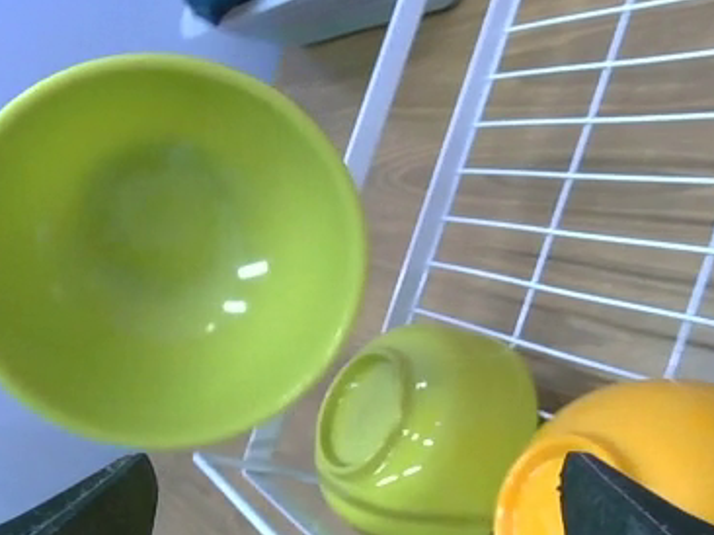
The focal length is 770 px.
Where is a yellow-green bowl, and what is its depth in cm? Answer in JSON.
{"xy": [157, 241], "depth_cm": 22.7}
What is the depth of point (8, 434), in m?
0.79
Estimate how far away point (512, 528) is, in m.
0.25
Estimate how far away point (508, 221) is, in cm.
44.1
